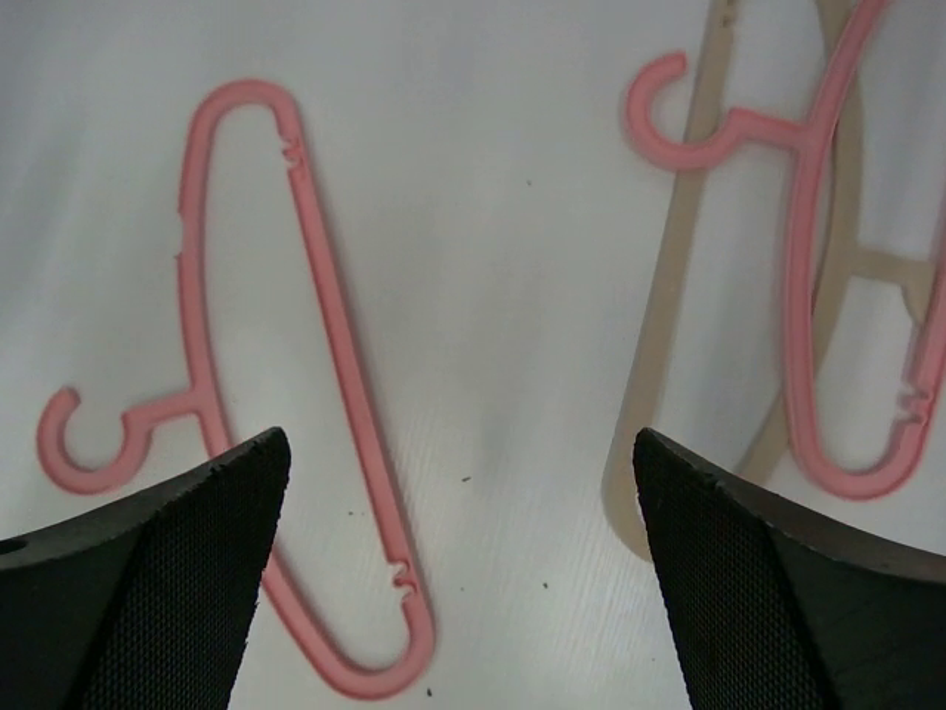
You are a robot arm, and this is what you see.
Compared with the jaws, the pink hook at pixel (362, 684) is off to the left.
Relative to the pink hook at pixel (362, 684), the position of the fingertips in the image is higher.
